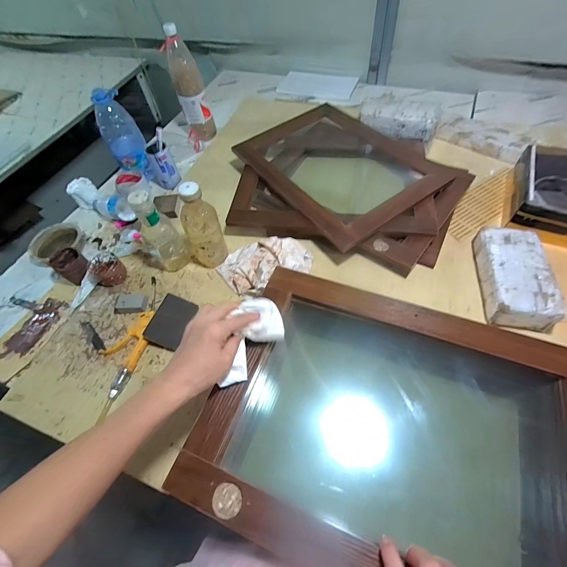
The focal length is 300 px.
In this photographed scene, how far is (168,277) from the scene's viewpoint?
27.52 inches

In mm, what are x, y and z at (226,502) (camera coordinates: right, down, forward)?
(-66, 253, 346)

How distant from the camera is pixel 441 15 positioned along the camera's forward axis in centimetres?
100.4

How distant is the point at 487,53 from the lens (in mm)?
1072

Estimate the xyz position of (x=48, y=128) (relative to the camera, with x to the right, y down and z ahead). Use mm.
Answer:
(-893, -588, 1138)

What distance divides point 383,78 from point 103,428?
1.345 m

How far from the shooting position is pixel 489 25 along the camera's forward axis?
102.2cm

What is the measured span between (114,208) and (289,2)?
994 mm

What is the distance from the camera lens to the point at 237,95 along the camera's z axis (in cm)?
115.5

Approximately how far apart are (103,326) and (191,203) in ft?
1.085

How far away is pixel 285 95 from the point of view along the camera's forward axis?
1.144 meters

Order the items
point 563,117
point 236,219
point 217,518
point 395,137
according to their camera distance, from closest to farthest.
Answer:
point 217,518
point 236,219
point 395,137
point 563,117

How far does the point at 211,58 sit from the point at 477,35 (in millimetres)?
1013

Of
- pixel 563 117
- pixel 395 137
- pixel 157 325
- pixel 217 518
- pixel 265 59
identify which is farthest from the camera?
pixel 265 59

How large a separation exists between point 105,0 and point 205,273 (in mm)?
1613

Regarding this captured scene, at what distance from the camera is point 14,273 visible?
0.756 metres

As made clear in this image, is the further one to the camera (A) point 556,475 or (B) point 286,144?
(B) point 286,144

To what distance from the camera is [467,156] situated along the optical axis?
86.3 cm

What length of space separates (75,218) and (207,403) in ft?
2.551

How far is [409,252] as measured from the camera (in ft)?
2.104

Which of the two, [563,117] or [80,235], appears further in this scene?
[563,117]

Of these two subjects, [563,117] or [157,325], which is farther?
[563,117]

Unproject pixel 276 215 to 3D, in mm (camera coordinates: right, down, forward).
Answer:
(-18, -165, 727)
